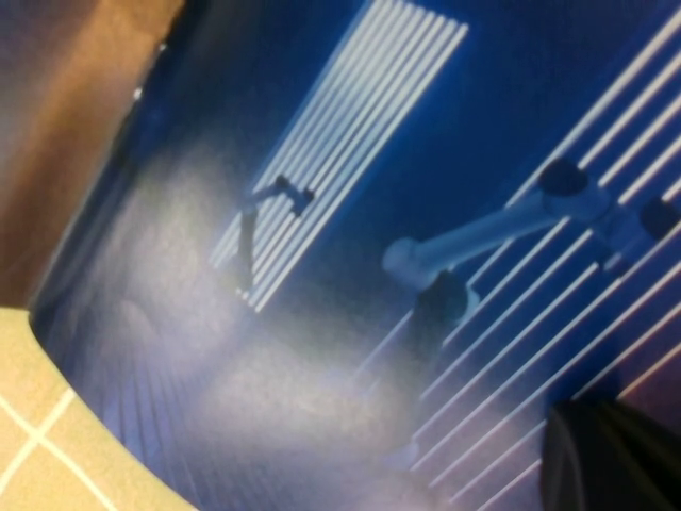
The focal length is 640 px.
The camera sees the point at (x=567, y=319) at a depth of 11 cm.
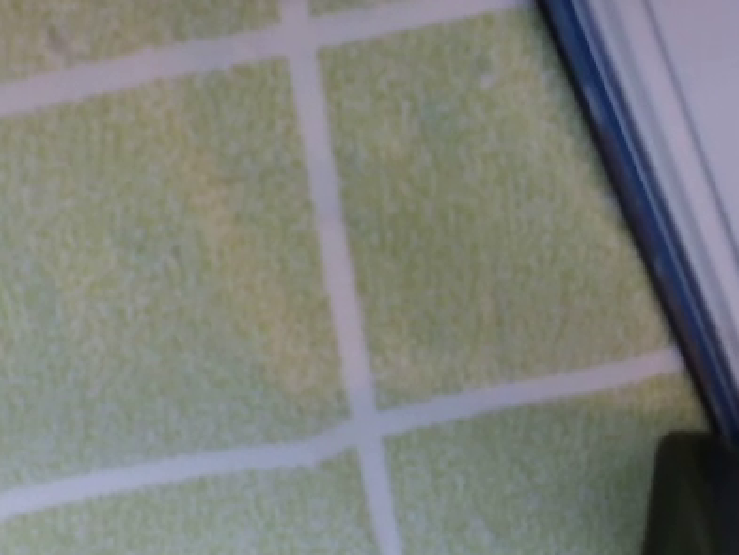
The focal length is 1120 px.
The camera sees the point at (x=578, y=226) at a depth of 12 cm.
